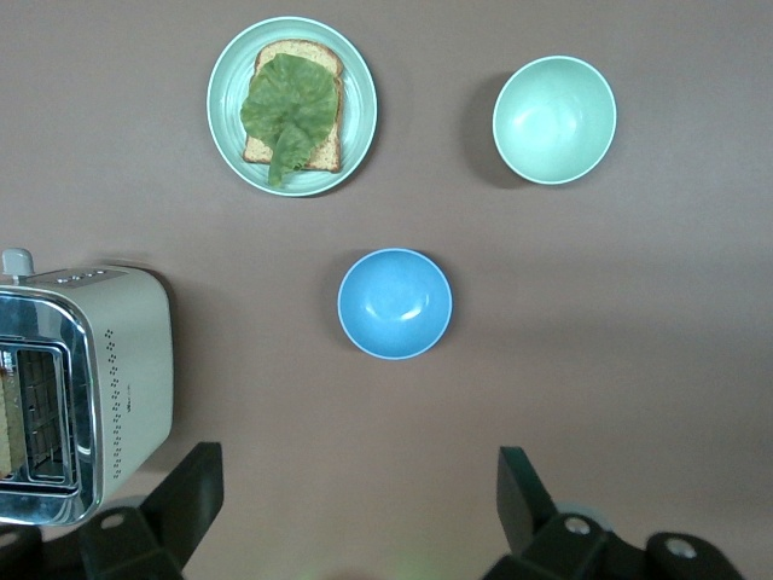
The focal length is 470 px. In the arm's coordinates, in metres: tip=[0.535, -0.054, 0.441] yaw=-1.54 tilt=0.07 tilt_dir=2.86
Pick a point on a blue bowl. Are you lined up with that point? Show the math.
Blue bowl: at (395, 305)
Where the gripper would land: (390, 290)
Error right in the image ≈ 0.006 m
Error up in the image ≈ -0.019 m
Image right, in the arm's axes = (cos(yaw), sin(yaw)) = (cos(-1.54), sin(-1.54)) = (0.031, -1.000)
Image up, in the arm's axes = (-sin(yaw), cos(yaw)) = (1.000, 0.031)
Move = error right × image right + error up × image up = 0.006 × (0.031, -1.000) + (-0.019) × (1.000, 0.031) = (-0.019, -0.007) m
Target = tip + move = (0.535, -0.054) + (-0.019, -0.007) = (0.516, -0.061) m
Length of the move = √((-0.019)² + (-0.007)²) = 0.02025 m
Lined up (within 0.02 m)? 0.02025 ≥ 0.02, so no
